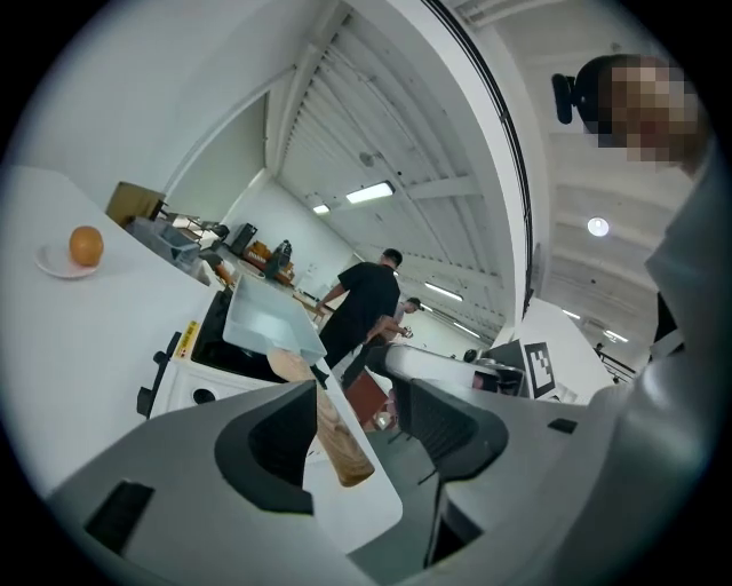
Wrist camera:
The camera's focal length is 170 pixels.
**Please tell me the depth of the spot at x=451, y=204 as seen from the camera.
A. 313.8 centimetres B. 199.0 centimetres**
B. 199.0 centimetres

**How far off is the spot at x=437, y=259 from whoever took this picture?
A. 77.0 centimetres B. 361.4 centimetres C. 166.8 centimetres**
B. 361.4 centimetres

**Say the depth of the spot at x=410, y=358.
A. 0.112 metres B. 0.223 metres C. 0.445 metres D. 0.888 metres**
A. 0.112 metres

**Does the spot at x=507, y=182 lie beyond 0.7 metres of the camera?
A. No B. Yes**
B. Yes

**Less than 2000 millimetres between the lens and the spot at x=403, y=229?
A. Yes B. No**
B. No

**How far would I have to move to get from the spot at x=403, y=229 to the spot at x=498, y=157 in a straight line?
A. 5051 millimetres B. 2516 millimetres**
B. 2516 millimetres

